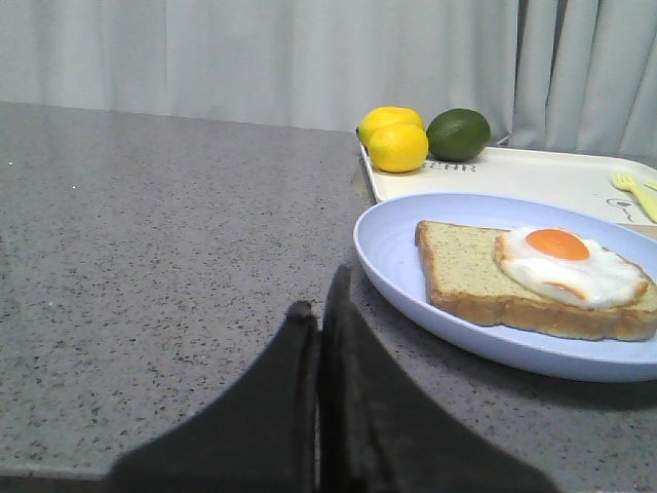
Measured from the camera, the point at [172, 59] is 73.2 cm away.
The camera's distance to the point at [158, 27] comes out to 71.5 cm.
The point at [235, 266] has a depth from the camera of 34.1 cm.
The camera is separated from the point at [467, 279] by 29.9 cm.
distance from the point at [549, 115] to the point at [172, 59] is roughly 57.1 cm
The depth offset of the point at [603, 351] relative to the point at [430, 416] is 21.0 cm.
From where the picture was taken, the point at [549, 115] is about 77.9 cm away.
